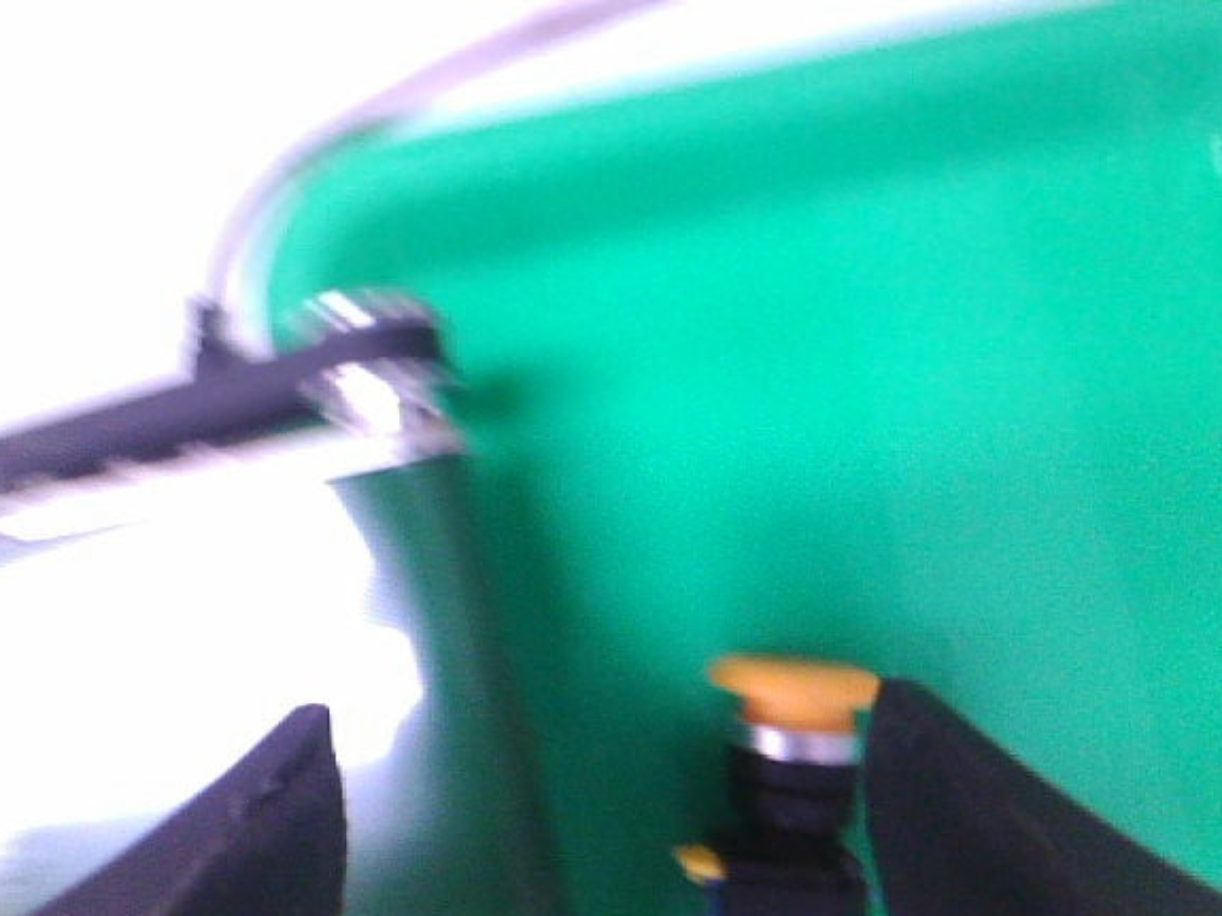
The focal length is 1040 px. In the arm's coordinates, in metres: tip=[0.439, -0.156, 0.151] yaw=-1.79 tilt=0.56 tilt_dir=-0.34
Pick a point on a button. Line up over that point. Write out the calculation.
Button: pixel (783, 817)
Where the gripper would land: (579, 735)
Gap right in the picture: about 0.039 m
Gap up in the picture: about -0.016 m
Picture right, in the arm's axes = (cos(yaw), sin(yaw)) = (cos(-1.79), sin(-1.79)) = (-0.217, -0.976)
Picture up, in the arm's axes = (-sin(yaw), cos(yaw)) = (0.976, -0.217)
Move = gap right * picture right + gap up * picture up = 0.039 * (-0.217, -0.976) + (-0.016) * (0.976, -0.217) = (-0.024, -0.035) m
Goal = tip + move = (0.439, -0.156) + (-0.024, -0.035) = (0.415, -0.191) m
Length of the move = sqrt((-0.024)^2 + (-0.035)^2) = 0.042 m
Lined up before the move (within 0.02 m)? 0.042 >= 0.02, so no
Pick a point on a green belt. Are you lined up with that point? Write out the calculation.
Green belt: pixel (942, 383)
Where the gripper would land: (579, 735)
Gap right in the picture: about 0.086 m
Gap up in the picture: about 0.079 m
Picture right, in the arm's axes = (cos(yaw), sin(yaw)) = (cos(-1.79), sin(-1.79)) = (-0.217, -0.976)
Picture up, in the arm's axes = (-sin(yaw), cos(yaw)) = (0.976, -0.217)
Move = gap right * picture right + gap up * picture up = 0.086 * (-0.217, -0.976) + 0.079 * (0.976, -0.217) = (0.058, -0.101) m
Goal = tip + move = (0.439, -0.156) + (0.058, -0.101) = (0.497, -0.257) m
Length of the move = sqrt(0.058^2 + (-0.101)^2) = 0.116 m
Lined up (within 0.02 m)? 0.116 >= 0.02, so no
